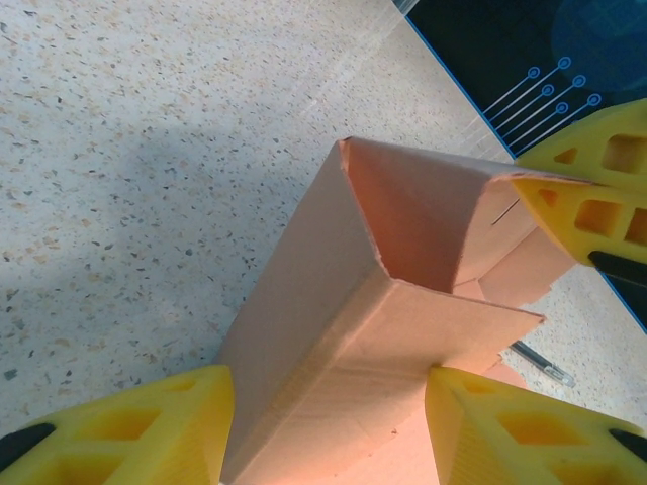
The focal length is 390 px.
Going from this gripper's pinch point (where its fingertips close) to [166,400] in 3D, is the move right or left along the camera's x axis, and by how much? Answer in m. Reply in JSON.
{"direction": "left", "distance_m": 0.030}

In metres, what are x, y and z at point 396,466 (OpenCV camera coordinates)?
(0.034, 0.104, 0.181)

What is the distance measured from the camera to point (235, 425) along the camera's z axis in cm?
10.4

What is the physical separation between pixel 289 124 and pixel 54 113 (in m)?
0.144

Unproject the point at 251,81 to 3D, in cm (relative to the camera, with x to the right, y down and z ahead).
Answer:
(-5.0, -11.0, 26.9)

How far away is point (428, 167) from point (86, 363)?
12.1cm

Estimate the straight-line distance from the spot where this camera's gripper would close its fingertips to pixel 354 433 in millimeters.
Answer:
22

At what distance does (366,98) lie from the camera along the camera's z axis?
37.9cm

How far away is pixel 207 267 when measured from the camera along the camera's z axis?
0.567 feet

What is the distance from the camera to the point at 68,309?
0.428ft

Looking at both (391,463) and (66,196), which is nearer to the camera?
(66,196)

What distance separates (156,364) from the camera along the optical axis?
0.139m

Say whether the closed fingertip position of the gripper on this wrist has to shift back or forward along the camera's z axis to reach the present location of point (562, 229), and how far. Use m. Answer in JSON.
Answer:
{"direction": "forward", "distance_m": 0.030}

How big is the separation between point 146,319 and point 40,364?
0.034m

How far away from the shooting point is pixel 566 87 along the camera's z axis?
615mm

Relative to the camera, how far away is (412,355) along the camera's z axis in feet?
0.271

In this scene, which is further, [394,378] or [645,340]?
[645,340]

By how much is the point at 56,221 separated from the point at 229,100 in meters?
0.135

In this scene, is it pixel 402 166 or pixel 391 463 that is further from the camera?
pixel 391 463

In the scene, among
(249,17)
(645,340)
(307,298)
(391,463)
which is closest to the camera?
(307,298)

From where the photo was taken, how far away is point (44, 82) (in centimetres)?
16.8

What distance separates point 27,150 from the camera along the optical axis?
0.149 m

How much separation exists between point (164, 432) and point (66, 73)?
0.602ft

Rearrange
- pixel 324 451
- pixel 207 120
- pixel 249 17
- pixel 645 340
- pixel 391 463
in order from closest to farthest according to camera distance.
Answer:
pixel 324 451 < pixel 391 463 < pixel 207 120 < pixel 249 17 < pixel 645 340

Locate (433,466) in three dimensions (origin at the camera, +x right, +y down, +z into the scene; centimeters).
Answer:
(5.5, 11.2, 19.5)

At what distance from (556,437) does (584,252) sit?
0.074 meters

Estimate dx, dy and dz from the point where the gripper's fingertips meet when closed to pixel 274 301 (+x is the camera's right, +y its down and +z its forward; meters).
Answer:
(-0.015, -0.018, 0.014)
